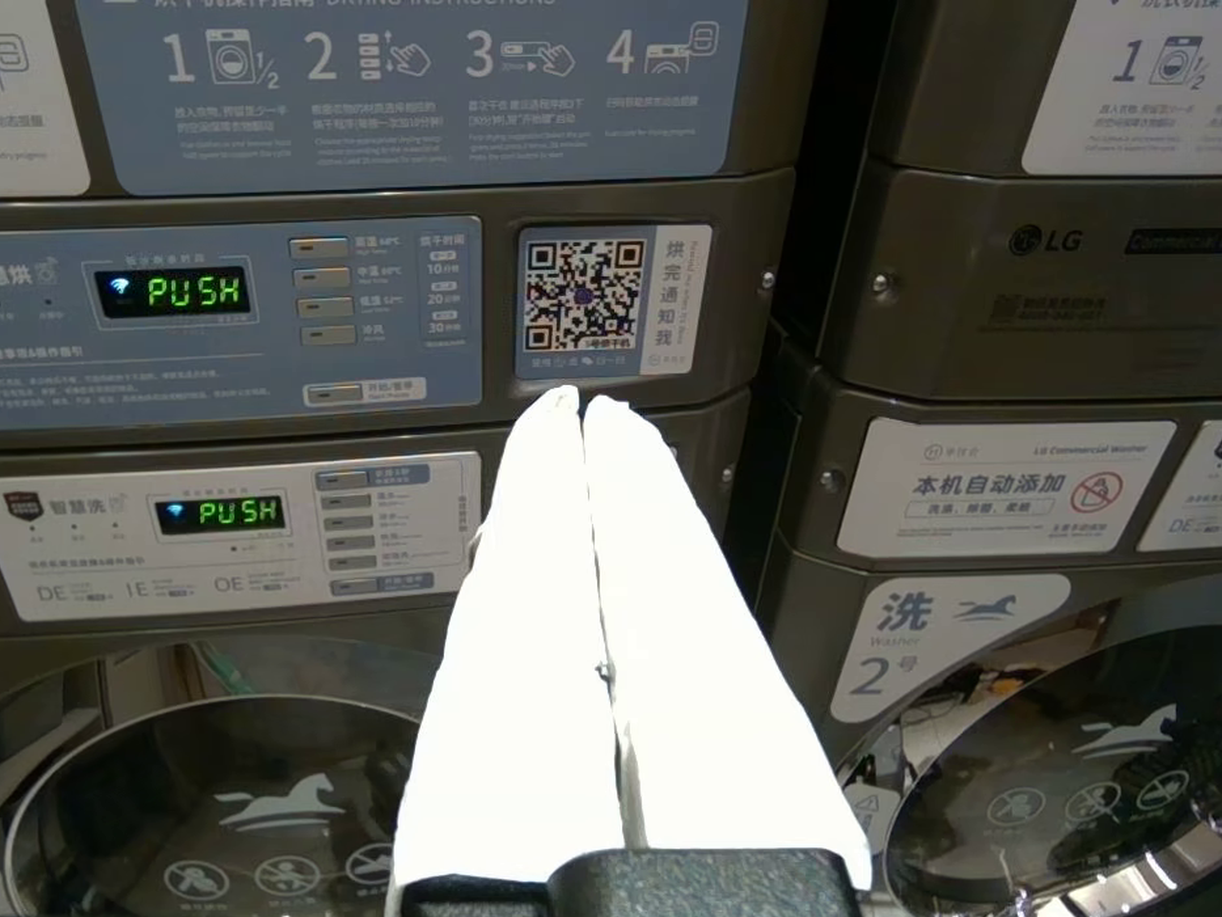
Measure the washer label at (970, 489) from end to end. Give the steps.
Real span ≈ 19.2 cm
Edges: (853, 488), (1143, 491)
Apparent span = √((1143 − 853)² + (491 − 488)²) = 290 px
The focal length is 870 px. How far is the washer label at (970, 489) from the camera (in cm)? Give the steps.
Distance = focal length × real span / apparent span = 870 × 19.2 / 290 = 57.6 cm
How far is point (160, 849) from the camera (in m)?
0.693
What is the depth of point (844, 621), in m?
0.614
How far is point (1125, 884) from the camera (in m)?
0.881
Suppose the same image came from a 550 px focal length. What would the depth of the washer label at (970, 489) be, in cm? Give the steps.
Distance = focal length × real span / apparent span = 550 × 19.2 / 290 = 36.4 cm
